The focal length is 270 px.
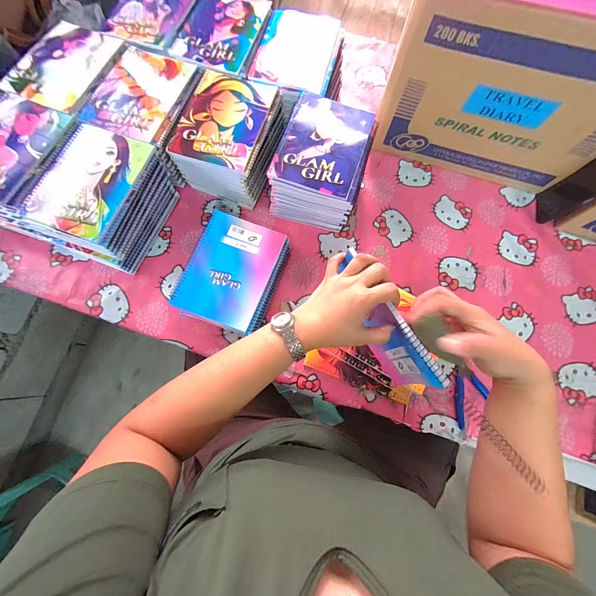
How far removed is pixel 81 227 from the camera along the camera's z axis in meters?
0.44

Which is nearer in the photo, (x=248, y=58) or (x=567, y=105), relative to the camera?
(x=567, y=105)

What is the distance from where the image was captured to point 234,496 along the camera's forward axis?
22.8cm

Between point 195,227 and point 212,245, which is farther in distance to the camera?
point 195,227

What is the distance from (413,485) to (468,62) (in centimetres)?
68.8

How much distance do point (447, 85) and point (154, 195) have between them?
1.846 feet

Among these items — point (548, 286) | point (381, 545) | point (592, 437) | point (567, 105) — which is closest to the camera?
point (381, 545)

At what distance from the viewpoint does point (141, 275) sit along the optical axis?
0.54 m

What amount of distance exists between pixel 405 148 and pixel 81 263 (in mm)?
737

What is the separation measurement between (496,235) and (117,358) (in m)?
1.37

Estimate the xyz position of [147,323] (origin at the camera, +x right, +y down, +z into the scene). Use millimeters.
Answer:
(-289, 50, 516)

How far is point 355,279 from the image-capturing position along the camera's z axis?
0.32 m

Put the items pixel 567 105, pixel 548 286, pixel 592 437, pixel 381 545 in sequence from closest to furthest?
pixel 381 545, pixel 567 105, pixel 592 437, pixel 548 286

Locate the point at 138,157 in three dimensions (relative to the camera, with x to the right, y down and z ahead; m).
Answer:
(-0.280, -0.247, 0.473)

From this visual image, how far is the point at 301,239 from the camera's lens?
57.2cm

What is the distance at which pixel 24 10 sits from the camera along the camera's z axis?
2.068 ft

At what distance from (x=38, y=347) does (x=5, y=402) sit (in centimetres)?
19.0

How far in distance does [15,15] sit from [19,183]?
1.722ft

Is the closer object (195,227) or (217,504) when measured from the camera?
(217,504)

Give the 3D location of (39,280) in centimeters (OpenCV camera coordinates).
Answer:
(-51.5, -3.4, 53.6)

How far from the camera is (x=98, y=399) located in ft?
3.64

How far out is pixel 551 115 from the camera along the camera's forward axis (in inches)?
17.87

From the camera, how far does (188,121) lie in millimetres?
497
